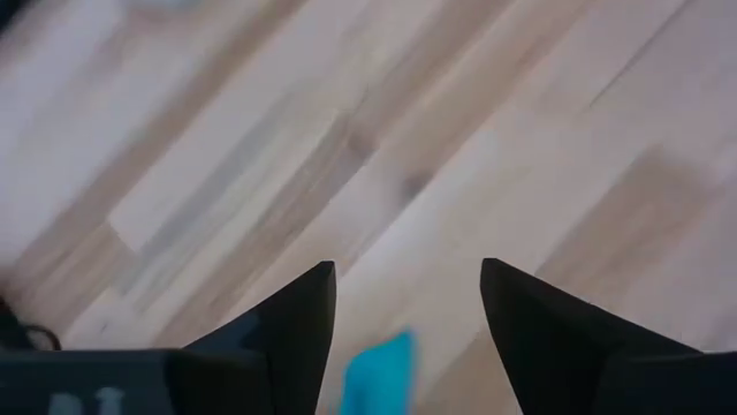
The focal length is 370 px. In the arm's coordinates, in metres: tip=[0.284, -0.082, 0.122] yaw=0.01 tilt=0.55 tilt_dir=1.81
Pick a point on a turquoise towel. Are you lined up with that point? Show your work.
Turquoise towel: pixel (377, 385)
Where the gripper would land: (417, 278)
Offset right in the image ≈ -0.028 m
Offset up in the image ≈ -0.066 m
Image right, in the arm's axes = (cos(yaw), sin(yaw)) = (cos(0.01), sin(0.01)) = (1.000, 0.010)
Image up, in the arm's axes = (-sin(yaw), cos(yaw)) = (-0.010, 1.000)
Move = offset right × image right + offset up × image up = -0.028 × (1.000, 0.010) + (-0.066) × (-0.010, 1.000) = (-0.027, -0.066) m
Goal = tip + move = (0.284, -0.082) + (-0.027, -0.066) = (0.257, -0.148) m
Length of the move = √((-0.027)² + (-0.066)²) = 0.071 m
Lined up (within 0.02 m)? 0.071 ≥ 0.02, so no
